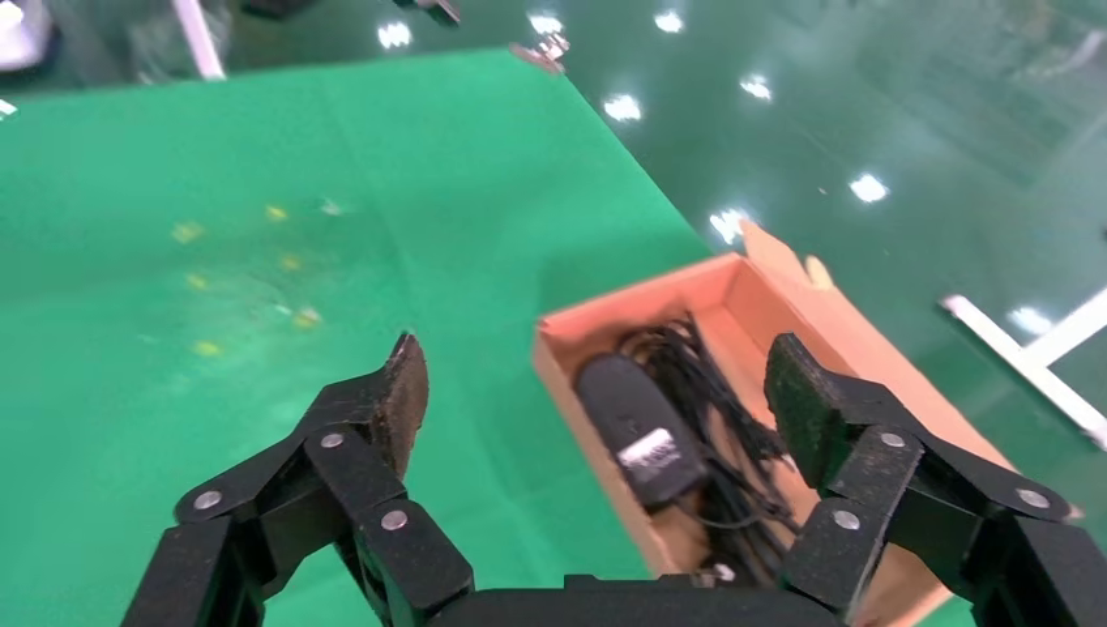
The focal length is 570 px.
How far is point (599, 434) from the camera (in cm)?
34.0
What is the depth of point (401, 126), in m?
0.582
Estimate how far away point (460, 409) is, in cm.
38.4
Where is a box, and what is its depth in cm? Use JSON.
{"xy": [783, 307], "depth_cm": 41.4}
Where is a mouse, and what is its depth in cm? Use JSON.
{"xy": [636, 431], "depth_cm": 34.0}
